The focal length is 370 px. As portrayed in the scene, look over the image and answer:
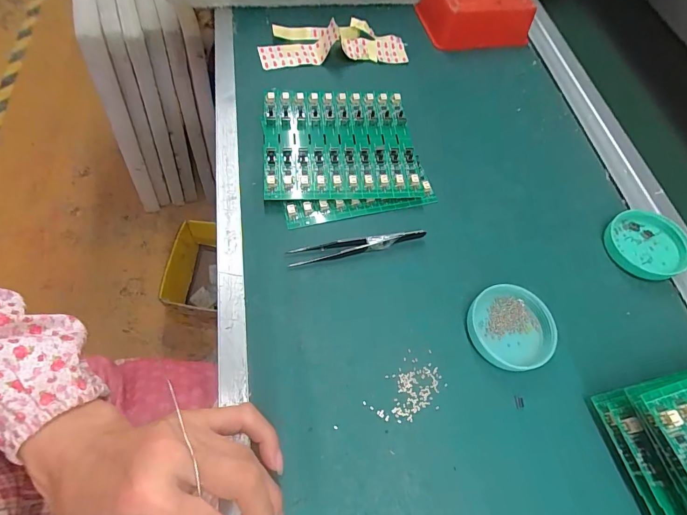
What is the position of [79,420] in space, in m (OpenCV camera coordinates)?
(-0.165, 0.102, 0.234)

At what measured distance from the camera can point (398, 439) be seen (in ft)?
0.816

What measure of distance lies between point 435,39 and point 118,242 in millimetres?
1041

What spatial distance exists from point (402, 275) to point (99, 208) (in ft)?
3.887

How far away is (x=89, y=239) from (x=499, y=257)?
1.194 metres

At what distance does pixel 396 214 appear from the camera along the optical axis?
336mm

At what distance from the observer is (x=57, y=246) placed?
3.613ft

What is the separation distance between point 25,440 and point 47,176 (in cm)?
131.4

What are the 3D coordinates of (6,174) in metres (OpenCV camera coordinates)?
(-1.077, -0.267, 1.196)

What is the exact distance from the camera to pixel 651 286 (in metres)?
0.328

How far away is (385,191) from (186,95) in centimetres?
75.0

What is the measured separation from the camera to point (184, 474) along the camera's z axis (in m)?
0.191

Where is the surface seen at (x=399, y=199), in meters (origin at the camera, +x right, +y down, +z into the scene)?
(0.051, -0.053, 0.336)

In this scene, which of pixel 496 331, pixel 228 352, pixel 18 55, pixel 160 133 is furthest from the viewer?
pixel 18 55

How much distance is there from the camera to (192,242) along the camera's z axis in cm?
100.6

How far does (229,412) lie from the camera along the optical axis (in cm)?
23.0

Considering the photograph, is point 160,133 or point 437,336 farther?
point 160,133

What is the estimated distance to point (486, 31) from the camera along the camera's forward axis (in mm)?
463

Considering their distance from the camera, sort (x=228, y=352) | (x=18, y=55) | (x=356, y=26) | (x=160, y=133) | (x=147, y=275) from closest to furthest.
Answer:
(x=228, y=352) → (x=356, y=26) → (x=160, y=133) → (x=147, y=275) → (x=18, y=55)

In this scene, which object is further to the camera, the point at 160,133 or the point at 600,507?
the point at 160,133

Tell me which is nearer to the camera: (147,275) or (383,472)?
(383,472)

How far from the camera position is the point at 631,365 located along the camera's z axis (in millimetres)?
292

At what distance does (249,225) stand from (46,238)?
1129mm
